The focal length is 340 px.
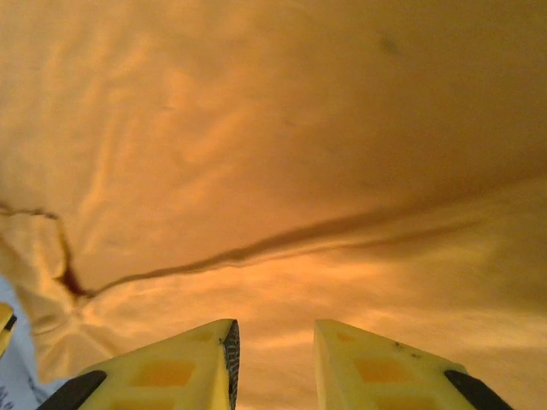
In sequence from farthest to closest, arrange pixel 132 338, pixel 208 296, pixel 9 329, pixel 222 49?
pixel 9 329 > pixel 132 338 > pixel 208 296 > pixel 222 49

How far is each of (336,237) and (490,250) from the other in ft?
0.15

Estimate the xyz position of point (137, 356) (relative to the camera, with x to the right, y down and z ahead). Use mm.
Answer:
(-28, 31, 69)

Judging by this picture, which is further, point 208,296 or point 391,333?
point 208,296

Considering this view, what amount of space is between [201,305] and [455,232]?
0.14 metres

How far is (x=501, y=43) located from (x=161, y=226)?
0.17 metres

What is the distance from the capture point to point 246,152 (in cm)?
13.2

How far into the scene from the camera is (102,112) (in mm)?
182

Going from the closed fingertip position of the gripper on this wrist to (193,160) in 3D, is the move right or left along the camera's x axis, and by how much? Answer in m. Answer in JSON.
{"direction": "left", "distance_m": 0.037}

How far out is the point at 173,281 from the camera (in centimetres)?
19.3

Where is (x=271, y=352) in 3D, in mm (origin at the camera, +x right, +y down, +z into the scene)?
(-1, 69, 162)

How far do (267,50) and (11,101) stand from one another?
23.6cm

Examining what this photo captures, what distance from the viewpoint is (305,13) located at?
10.1 centimetres

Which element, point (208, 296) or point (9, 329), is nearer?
point (208, 296)

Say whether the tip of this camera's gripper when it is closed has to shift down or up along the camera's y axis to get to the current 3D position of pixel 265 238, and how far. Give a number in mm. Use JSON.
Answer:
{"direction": "up", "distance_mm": 23}

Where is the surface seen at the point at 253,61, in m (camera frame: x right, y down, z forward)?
(-0.007, -0.051, 0.117)

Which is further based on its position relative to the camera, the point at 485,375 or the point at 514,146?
the point at 485,375

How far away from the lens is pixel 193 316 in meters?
0.19

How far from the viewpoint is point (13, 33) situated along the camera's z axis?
0.21m

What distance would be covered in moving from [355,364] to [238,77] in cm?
10.1

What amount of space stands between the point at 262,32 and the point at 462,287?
0.336 feet

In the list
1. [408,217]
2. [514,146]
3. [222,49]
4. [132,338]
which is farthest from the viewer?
[132,338]

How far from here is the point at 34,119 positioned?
0.769 ft

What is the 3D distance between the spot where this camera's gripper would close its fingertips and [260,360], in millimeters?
87

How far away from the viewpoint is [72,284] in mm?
302

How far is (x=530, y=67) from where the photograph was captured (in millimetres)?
75

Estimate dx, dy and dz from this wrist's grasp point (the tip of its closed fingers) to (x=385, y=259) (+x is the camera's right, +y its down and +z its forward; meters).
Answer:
(0.037, -0.019, 0.018)
